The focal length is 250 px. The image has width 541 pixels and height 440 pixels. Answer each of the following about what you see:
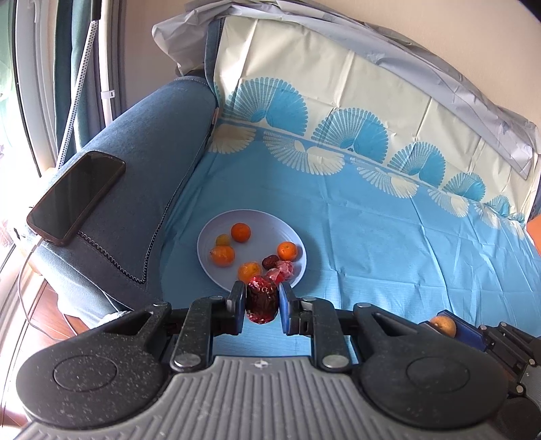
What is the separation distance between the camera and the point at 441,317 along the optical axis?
0.16 meters

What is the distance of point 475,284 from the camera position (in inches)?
20.23

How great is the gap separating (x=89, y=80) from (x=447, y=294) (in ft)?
4.08

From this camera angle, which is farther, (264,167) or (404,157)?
(404,157)

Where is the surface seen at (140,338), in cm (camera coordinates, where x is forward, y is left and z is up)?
(6.6, 3.8, -3.5)

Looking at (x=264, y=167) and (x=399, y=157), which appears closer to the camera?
(x=264, y=167)

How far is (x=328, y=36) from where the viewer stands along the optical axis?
0.56 metres

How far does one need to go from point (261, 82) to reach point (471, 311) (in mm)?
863

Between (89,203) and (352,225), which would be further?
(352,225)

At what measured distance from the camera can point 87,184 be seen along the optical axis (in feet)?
0.90

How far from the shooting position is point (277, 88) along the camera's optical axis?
0.67m

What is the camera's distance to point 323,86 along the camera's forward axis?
66.7cm

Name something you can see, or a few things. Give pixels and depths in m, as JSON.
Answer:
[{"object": "small yellowish fruit", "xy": [222, 239], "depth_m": 0.448}, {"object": "phone", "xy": [75, 196], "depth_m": 0.256}, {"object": "unwrapped date", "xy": [268, 261], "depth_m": 0.439}, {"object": "denim-like armrest", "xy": [149, 143], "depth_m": 0.398}, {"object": "wrapped date", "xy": [261, 303], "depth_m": 0.131}, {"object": "creased blue plastic sheet", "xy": [371, 244], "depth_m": 0.550}]

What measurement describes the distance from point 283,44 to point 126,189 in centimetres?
60.7

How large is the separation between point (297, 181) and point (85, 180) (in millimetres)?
507

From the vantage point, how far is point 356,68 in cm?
62.3

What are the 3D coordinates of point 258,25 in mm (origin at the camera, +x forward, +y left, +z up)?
(567, 14, 584)

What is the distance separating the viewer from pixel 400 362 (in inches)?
2.13
